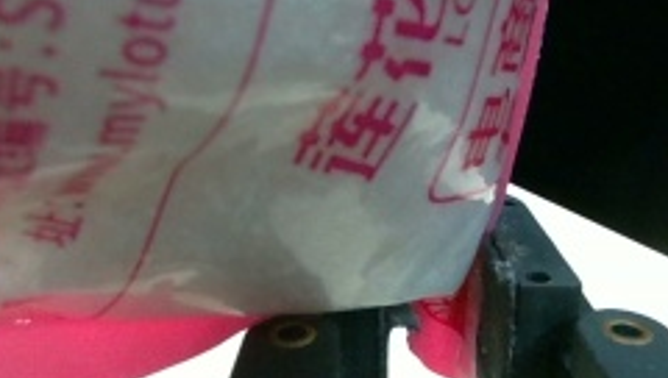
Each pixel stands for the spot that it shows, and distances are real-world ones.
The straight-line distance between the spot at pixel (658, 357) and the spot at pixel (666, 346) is 0.3 centimetres.
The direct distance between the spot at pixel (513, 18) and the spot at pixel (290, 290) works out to 4.0 centimetres.
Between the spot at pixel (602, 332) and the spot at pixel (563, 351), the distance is 0.7 centimetres.
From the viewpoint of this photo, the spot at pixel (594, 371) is 6.5 centimetres away.
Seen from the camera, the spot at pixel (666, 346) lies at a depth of 6.7 centimetres.
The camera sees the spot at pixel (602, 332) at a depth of 7.0 centimetres.
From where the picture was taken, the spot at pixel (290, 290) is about 7.3 centimetres away.
